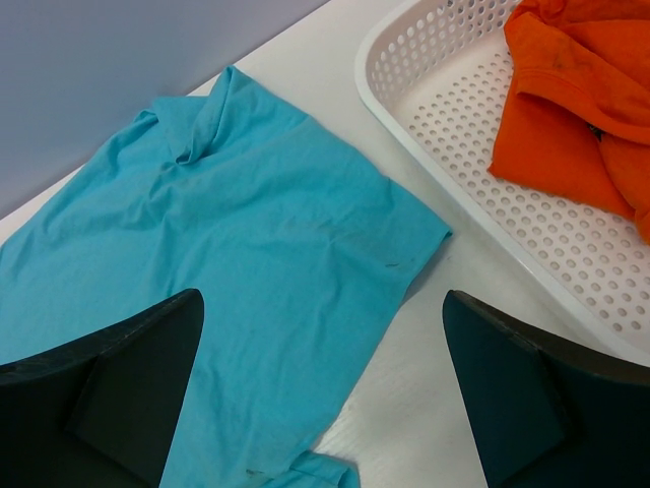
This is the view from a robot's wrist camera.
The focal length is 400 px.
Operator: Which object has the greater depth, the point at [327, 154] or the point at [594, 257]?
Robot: Out of the point at [327, 154] and the point at [594, 257], the one further from the camera is the point at [327, 154].
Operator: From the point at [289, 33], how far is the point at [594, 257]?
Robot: In the real scene, the point at [289, 33] and the point at [594, 257] are separated by 0.406 meters, point to point.
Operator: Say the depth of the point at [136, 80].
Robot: In camera coordinates, the point at [136, 80] has a depth of 0.436 meters.
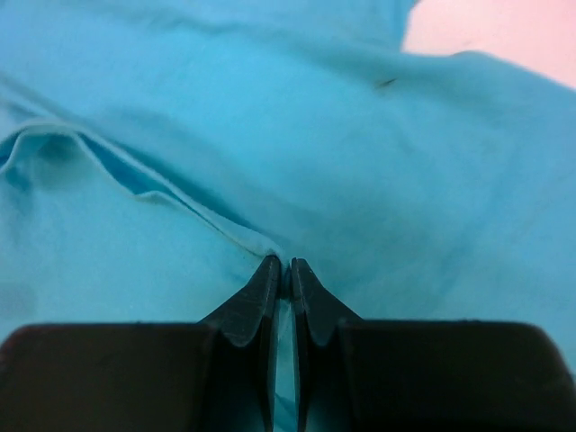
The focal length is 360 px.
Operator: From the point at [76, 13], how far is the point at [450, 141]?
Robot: In the real scene, the point at [76, 13] and the point at [450, 141] are separated by 0.208 meters, point to point.
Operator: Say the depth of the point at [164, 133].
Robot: In camera coordinates, the point at [164, 133] has a depth of 0.185 meters.
